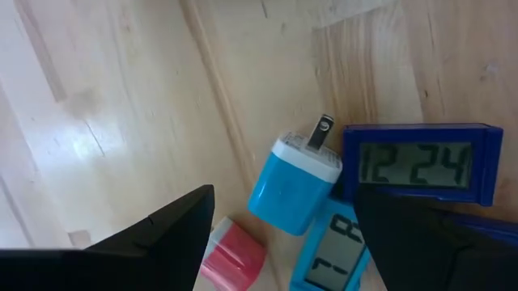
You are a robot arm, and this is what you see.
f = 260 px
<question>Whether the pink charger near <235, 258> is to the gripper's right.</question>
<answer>No.</answer>
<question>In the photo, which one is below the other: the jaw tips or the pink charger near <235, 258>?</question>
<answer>The pink charger near <235, 258>.</answer>
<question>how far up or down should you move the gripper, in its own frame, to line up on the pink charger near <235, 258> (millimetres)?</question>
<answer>Down by 49 mm.</answer>
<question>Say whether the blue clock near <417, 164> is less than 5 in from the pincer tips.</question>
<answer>Yes.</answer>
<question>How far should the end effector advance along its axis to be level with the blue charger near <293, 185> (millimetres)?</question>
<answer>Approx. 8 mm.</answer>
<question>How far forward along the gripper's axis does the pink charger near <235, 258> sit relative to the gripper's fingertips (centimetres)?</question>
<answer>Approximately 1.6 cm.</answer>
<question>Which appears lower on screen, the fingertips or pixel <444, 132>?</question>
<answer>The fingertips.</answer>
